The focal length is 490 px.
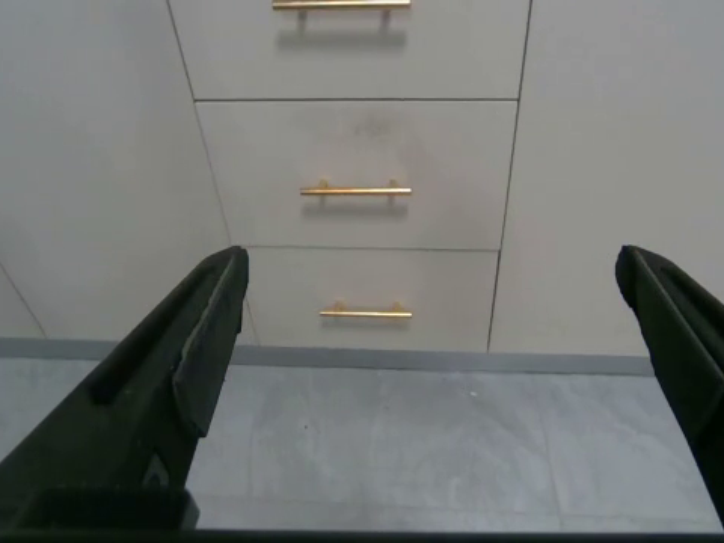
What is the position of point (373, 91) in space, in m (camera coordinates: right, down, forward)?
(0.014, -0.215, 0.591)

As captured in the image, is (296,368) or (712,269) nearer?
(712,269)

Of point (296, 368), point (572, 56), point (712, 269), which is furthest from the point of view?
point (296, 368)

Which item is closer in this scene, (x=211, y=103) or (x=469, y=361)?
(x=211, y=103)

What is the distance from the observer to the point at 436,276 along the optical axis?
768mm

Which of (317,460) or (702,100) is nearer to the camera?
(702,100)

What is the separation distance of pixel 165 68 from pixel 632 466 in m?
0.89

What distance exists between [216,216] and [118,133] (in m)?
0.16

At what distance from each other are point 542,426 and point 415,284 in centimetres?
33.9

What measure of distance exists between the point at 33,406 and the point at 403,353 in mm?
714

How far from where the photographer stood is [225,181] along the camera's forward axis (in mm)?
697

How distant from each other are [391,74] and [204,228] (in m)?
0.36

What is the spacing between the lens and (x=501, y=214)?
2.254ft

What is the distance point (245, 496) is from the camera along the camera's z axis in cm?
78.6

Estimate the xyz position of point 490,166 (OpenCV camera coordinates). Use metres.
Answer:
(0.170, -0.138, 0.641)

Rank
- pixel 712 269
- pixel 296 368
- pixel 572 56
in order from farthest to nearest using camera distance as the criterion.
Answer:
1. pixel 296 368
2. pixel 712 269
3. pixel 572 56

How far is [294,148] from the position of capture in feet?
2.14

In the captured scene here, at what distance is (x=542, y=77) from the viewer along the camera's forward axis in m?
0.56

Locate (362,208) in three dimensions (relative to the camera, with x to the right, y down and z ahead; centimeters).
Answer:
(0.1, -8.8, 70.0)

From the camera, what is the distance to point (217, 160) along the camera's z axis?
0.68 metres

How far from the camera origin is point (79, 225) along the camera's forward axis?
2.551 feet

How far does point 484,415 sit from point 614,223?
1.293 ft

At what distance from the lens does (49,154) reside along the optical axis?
0.70 meters
